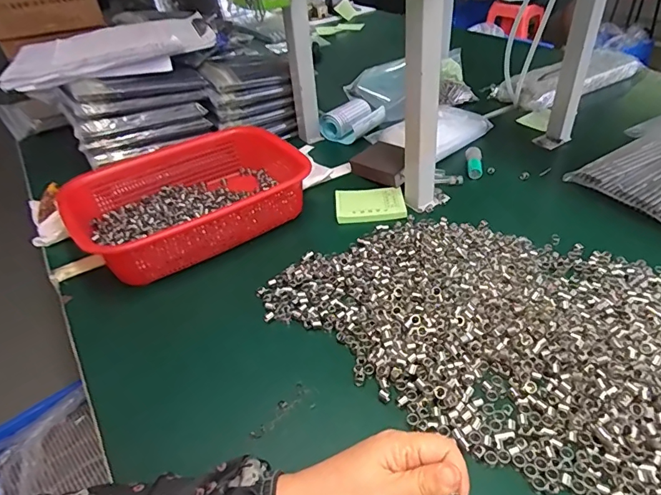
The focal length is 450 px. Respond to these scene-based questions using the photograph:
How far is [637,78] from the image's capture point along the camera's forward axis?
3.247ft

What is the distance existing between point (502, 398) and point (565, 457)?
0.065 meters

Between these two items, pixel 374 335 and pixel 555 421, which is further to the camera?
pixel 374 335

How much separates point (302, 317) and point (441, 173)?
0.342 m

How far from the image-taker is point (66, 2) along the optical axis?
4.265ft

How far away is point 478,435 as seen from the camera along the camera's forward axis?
357 mm

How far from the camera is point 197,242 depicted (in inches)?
21.69

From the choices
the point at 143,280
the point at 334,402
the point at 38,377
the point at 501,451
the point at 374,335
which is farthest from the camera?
the point at 38,377

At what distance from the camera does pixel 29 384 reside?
1.866m

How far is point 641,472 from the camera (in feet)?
1.052

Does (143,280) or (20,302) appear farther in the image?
(20,302)

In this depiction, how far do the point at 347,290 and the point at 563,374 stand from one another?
0.231 meters

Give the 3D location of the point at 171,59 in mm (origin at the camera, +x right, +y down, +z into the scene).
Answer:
(-241, -289, 721)

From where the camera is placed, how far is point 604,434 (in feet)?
1.113

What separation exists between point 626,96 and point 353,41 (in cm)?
103.4

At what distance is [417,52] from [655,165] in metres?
0.433

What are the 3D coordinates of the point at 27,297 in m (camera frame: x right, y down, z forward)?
(-1.200, 0.198, 1.922)

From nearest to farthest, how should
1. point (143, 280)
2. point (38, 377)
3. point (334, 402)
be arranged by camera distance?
point (334, 402) < point (143, 280) < point (38, 377)

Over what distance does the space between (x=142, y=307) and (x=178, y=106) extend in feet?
1.197

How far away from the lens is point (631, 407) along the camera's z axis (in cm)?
34.6

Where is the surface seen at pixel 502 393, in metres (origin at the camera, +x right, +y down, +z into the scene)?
(0.152, 0.129, 0.386)

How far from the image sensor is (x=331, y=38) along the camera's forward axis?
1.685 m
